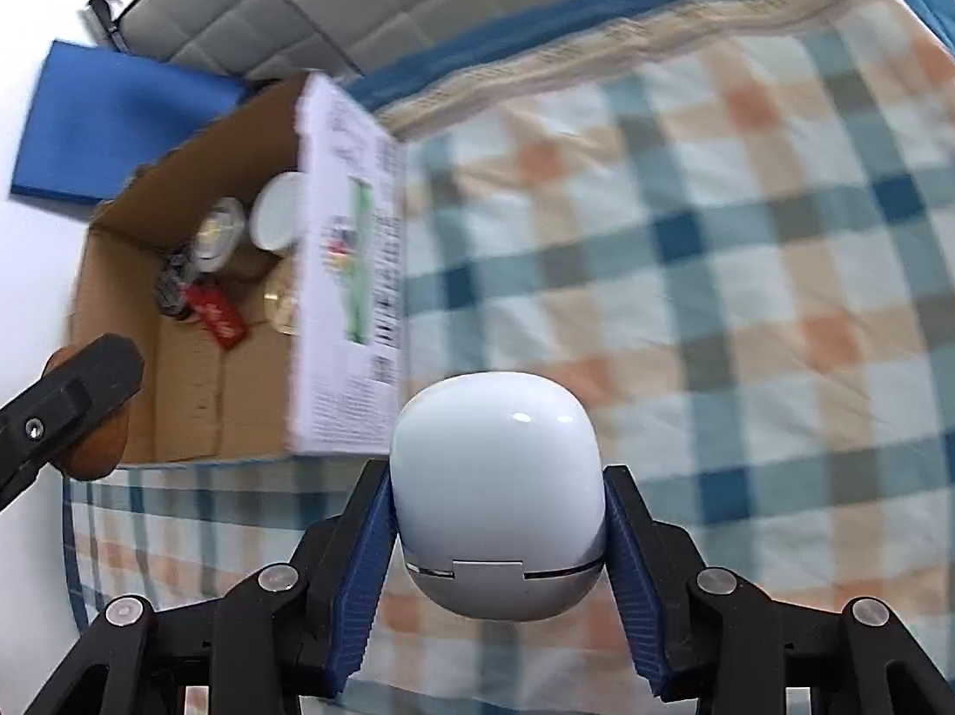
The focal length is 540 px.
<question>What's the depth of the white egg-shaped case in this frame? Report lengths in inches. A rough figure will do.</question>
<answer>4 in.</answer>
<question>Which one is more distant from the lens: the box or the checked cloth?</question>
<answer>The box is further away.</answer>
